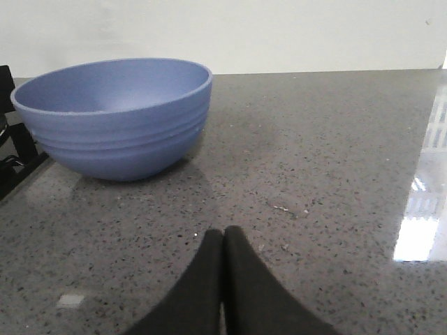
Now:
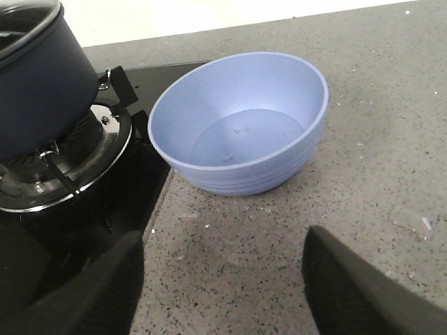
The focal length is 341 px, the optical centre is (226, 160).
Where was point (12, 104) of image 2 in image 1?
out of view
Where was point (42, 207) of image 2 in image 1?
out of view
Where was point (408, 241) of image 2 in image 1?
[284, 219]
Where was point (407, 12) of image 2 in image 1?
[295, 77]
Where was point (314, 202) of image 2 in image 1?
[195, 191]
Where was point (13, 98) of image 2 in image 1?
out of view
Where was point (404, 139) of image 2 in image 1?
[286, 148]
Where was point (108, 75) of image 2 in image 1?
out of view
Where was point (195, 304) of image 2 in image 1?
[20, 288]
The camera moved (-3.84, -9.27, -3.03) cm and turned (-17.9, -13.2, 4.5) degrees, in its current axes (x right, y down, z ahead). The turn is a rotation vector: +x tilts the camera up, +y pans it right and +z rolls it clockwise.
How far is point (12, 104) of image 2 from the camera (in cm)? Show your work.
Same point in image 1: out of view, so can't triangulate
Depth by eye ≈ 28.1 cm
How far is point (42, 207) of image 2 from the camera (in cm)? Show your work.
Same point in image 1: out of view, so can't triangulate
Depth by eye ≈ 34.4 cm
